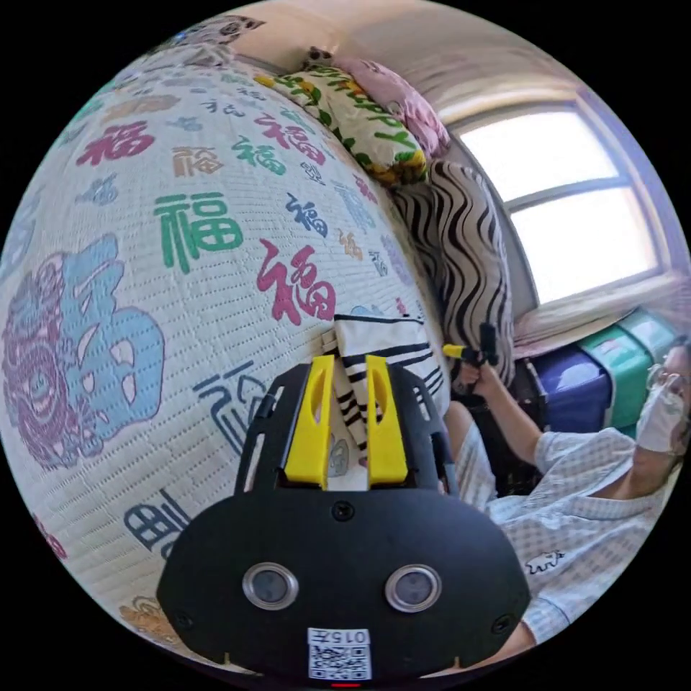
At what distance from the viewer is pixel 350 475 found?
1.005ft

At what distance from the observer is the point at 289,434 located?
0.241ft

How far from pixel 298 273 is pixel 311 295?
40mm

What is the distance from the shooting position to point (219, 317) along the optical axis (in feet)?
0.652

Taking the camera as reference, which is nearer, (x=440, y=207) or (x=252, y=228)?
(x=252, y=228)

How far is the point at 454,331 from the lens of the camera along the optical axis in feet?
2.580

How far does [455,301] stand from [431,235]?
406 mm

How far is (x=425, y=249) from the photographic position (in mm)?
916

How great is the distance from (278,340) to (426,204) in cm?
107.3

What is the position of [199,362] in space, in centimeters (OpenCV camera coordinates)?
(-15.6, 1.0, 17.9)

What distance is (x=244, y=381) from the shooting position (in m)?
0.216

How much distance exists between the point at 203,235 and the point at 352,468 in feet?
1.327

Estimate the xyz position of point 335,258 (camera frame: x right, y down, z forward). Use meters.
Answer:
(-0.024, -0.176, 0.353)

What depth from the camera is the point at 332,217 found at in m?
0.362

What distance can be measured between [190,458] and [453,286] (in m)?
0.957

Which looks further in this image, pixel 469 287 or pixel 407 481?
pixel 469 287

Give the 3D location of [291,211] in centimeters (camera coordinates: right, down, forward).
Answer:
(-9.4, -23.5, 28.1)

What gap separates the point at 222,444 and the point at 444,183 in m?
1.163

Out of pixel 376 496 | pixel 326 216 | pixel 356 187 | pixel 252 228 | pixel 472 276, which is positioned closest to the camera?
pixel 376 496

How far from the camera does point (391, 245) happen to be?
22.84 inches

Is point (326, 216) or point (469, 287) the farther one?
point (469, 287)

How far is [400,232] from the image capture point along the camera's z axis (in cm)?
68.1

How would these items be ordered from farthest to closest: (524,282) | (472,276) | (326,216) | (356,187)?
(524,282) > (472,276) > (356,187) > (326,216)
